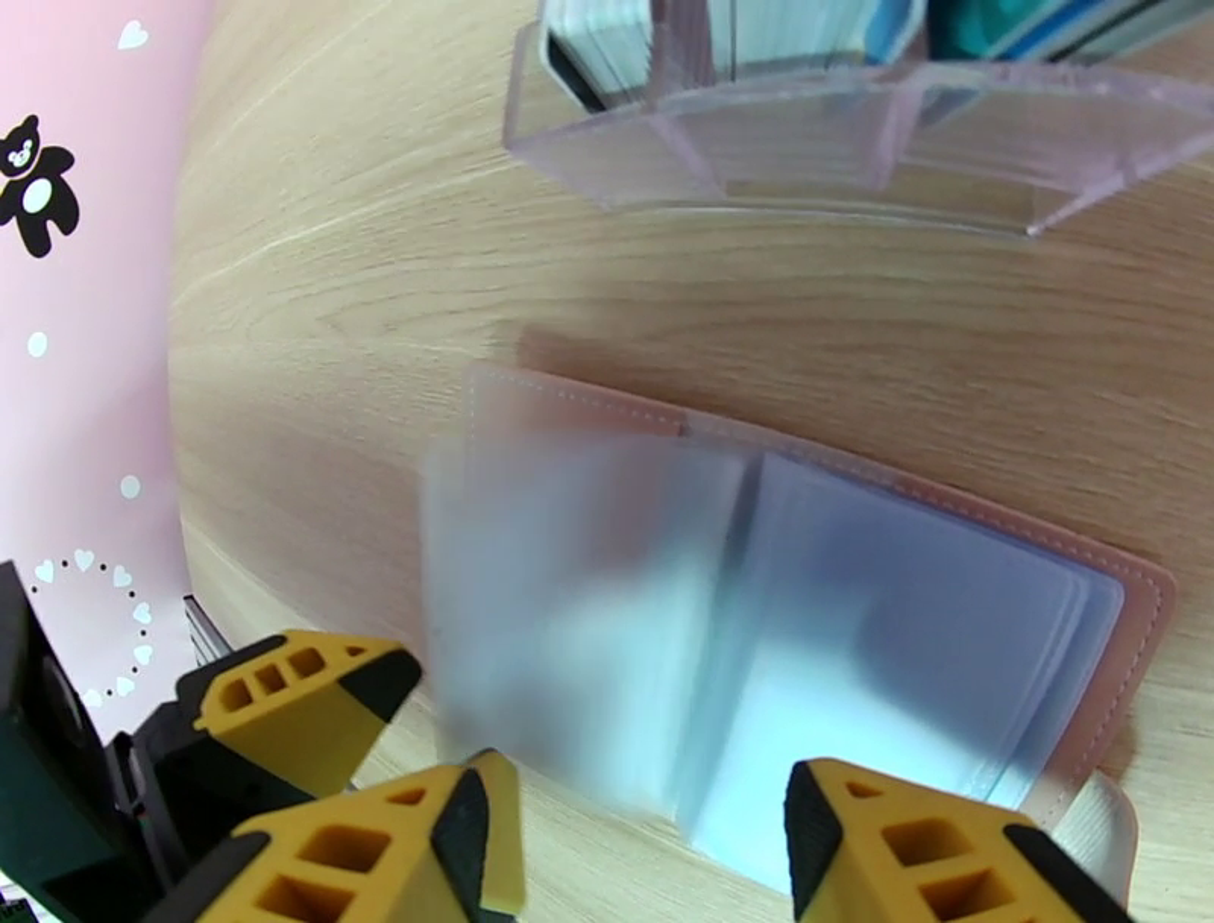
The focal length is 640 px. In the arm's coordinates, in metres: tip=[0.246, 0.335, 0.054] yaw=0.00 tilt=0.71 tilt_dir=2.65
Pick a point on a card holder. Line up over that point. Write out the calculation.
Card holder: pixel (507, 401)
Going straight down, the gripper lands at: (774, 680)
Gap right in the picture ~ -0.077 m
Gap up in the picture ~ 0.055 m
Picture right, in the arm's axes = (cos(yaw), sin(yaw)) = (cos(0.00), sin(0.00)) = (1.000, 0.000)
Picture up, in the arm's axes = (-sin(yaw), cos(yaw)) = (0.000, 1.000)
Move = gap right * picture right + gap up * picture up = -0.077 * (1.000, 0.000) + 0.055 * (0.000, 1.000) = (-0.077, 0.055) m
Goal = tip + move = (0.246, 0.335) + (-0.077, 0.055) = (0.169, 0.390) m
Length of the move = sqrt((-0.077)**2 + 0.055**2) = 0.095 m
Lined up before the move (within 0.02 m)? 0.095 >= 0.02, so no
